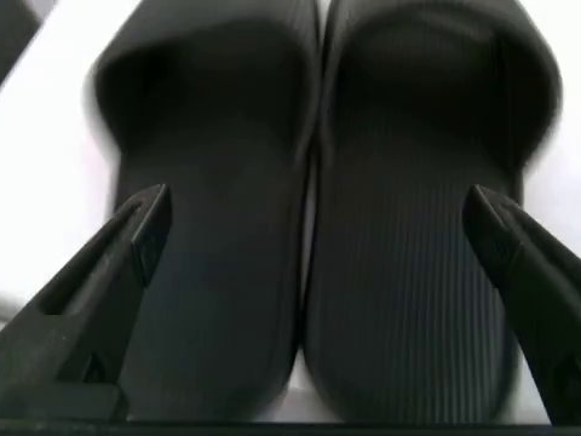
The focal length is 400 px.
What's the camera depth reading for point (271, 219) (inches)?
6.4 in, roughly.
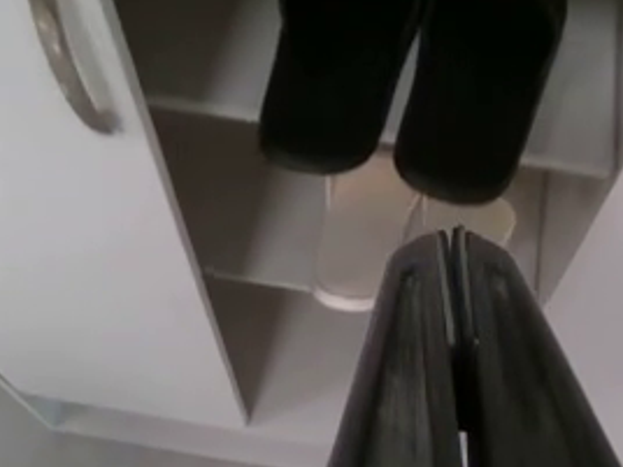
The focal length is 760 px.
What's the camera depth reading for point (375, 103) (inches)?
17.5 in, roughly.
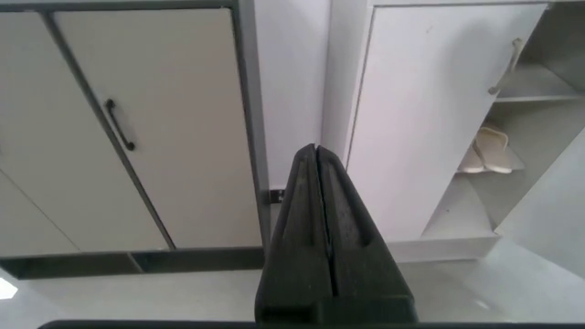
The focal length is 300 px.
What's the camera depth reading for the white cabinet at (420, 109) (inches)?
21.2 in, roughly.
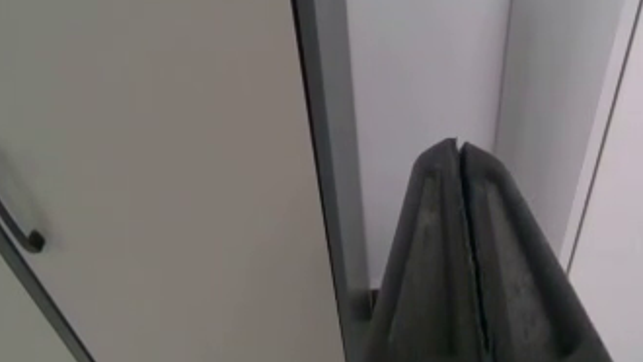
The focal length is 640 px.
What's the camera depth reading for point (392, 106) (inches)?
30.3 in, roughly.
